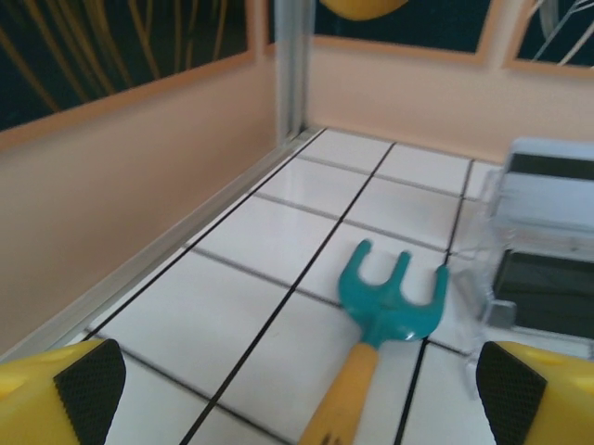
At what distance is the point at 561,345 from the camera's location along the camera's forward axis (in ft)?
0.74

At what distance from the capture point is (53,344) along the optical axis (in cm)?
23.9

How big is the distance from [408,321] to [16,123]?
28.6 centimetres

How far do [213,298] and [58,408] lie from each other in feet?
0.65

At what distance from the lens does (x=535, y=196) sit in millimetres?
216

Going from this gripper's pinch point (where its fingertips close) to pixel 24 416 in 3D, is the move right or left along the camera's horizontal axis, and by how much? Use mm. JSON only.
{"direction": "left", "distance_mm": 48}

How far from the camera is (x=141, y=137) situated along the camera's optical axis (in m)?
0.33

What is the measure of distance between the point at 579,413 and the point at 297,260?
0.25 m

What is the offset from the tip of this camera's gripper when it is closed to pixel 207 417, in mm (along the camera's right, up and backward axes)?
(-50, -72, -106)

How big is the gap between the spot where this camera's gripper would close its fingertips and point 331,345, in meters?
0.15

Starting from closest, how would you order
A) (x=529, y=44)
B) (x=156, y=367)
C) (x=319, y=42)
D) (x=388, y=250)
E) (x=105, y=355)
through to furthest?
(x=105, y=355)
(x=156, y=367)
(x=388, y=250)
(x=529, y=44)
(x=319, y=42)

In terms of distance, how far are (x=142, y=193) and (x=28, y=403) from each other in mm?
301

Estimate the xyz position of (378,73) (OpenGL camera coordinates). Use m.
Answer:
(0.113, 0.205, -0.497)

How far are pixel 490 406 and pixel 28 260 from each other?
0.30 metres

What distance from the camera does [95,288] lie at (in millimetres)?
302

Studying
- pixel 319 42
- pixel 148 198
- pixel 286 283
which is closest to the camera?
pixel 286 283

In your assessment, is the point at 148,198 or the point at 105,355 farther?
the point at 148,198

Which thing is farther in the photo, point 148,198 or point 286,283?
point 148,198

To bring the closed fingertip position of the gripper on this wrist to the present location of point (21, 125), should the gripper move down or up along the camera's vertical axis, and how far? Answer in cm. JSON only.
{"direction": "up", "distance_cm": 10.1}

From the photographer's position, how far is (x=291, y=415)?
0.20 m

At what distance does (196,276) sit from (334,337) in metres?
0.12

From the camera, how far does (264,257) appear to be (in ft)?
1.00

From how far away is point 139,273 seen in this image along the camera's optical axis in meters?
0.31

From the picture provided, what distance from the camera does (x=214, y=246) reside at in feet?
1.04

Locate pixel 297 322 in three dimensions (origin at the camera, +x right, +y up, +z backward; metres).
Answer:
(0.002, -0.067, -0.253)

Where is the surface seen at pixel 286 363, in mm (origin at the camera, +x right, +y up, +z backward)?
(-6, -86, -227)
